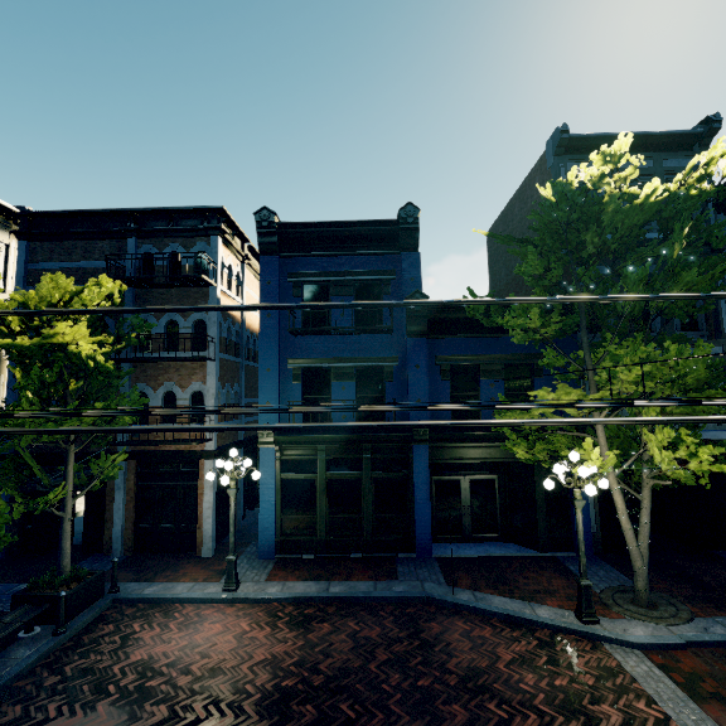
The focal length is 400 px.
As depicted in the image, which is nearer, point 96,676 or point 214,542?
point 96,676

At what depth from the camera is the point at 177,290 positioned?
14.2m

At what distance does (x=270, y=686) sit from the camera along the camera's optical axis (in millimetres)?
7576

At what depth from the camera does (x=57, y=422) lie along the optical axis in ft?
29.9

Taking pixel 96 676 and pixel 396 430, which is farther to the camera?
pixel 396 430

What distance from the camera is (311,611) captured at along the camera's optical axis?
33.2ft

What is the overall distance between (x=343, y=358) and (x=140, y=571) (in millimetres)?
8916

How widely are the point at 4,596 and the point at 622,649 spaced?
14919mm

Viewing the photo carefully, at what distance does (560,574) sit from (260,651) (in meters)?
8.33

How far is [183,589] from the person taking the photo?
1109 cm

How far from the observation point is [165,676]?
7888 millimetres

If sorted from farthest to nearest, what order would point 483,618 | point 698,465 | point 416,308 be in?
point 416,308 > point 483,618 > point 698,465

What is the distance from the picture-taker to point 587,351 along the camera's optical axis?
10.1 m

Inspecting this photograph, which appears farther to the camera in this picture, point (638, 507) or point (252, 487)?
point (252, 487)

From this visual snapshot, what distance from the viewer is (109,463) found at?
10885mm

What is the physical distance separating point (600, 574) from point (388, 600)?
6.11 m

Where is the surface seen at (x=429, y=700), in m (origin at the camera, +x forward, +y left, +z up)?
(7.19, -1.14, -5.80)

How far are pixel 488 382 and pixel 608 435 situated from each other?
12.2 ft

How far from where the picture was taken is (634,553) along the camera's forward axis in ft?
32.7

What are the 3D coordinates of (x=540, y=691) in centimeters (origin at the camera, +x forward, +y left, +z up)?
(736, -312, -578)

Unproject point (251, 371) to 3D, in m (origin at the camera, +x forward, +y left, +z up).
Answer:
(18.64, 5.18, -0.34)

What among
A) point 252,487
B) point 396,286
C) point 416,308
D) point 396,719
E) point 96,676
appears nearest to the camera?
point 396,719

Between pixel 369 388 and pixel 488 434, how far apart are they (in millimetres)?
4114
